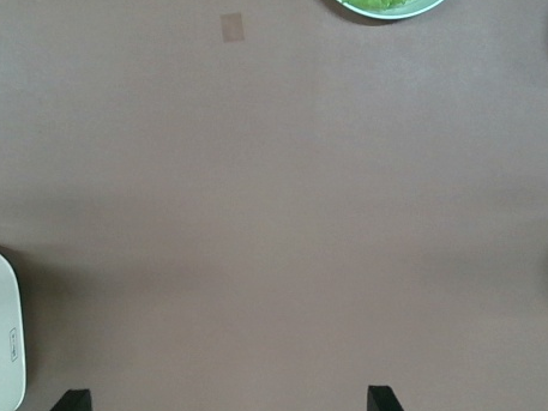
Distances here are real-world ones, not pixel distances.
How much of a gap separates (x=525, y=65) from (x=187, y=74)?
0.40 meters

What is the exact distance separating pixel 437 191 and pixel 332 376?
27.9cm

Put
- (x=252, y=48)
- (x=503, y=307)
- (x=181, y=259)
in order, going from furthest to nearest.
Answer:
(x=503, y=307)
(x=181, y=259)
(x=252, y=48)

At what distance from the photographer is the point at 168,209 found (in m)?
0.56

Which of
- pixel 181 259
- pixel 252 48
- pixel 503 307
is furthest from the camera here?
pixel 503 307

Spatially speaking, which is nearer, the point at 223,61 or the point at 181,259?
the point at 223,61

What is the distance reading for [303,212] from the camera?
0.57 m

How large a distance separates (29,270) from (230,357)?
279mm

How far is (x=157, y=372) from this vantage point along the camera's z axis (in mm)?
603

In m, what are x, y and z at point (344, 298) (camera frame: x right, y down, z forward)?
(0.091, 0.121, 0.599)

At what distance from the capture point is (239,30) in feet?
1.74

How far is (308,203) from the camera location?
0.57 metres

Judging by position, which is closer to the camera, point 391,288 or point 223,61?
point 223,61

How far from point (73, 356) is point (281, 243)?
0.31m

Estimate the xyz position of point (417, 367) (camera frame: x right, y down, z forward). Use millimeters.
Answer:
(194, 218, 622)

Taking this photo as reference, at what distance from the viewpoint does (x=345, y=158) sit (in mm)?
565

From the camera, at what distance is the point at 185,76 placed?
1.757ft

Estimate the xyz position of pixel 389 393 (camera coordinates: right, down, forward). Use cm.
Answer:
(3.5, 5.7, 14.0)

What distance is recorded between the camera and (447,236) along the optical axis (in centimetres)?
59.1

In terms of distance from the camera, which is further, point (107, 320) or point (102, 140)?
point (107, 320)

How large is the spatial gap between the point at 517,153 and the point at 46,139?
0.57 metres

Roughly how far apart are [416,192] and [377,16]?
210 mm

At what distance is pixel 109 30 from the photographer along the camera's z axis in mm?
522
